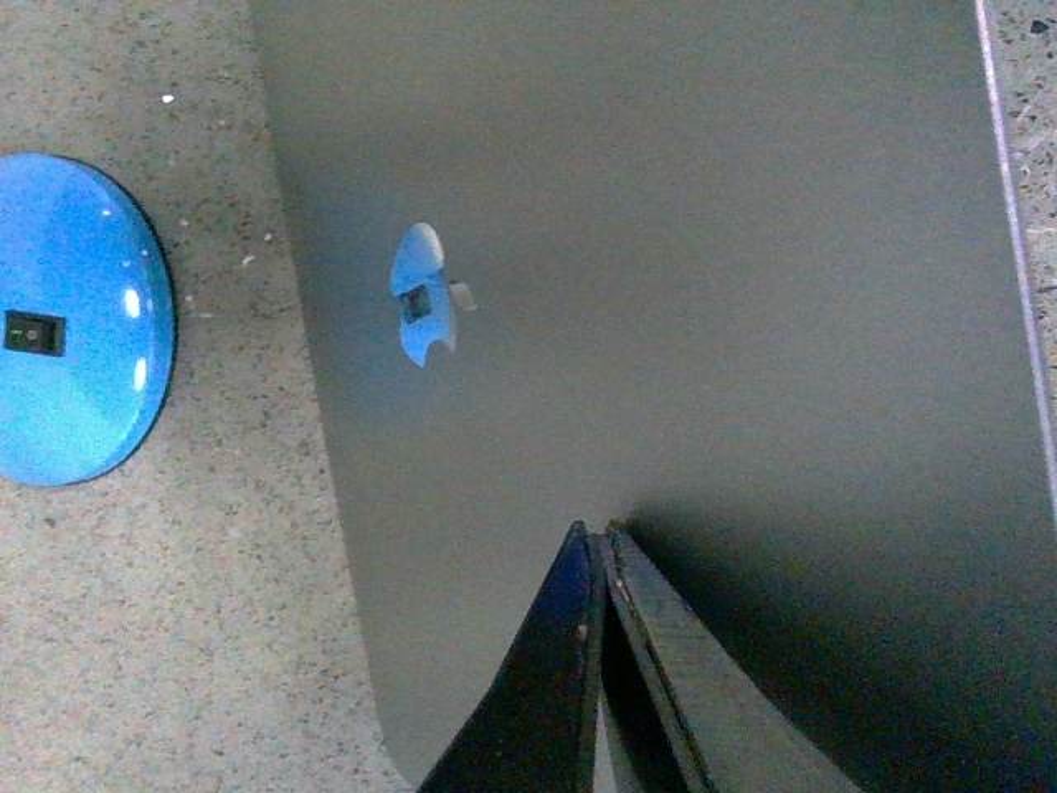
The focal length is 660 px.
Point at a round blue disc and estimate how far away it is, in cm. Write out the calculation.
Location: (75, 322)
Edges: (87, 166), (87, 479)
Apparent span = 479 - 166 = 313 px
True span ≈ 12.6 cm
Distance from the camera = focal length × true span / apparent span = 660 × 12.6 / 313 = 26.6 cm
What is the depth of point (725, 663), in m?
0.067
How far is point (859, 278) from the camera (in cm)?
6.9
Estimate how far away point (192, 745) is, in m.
0.274
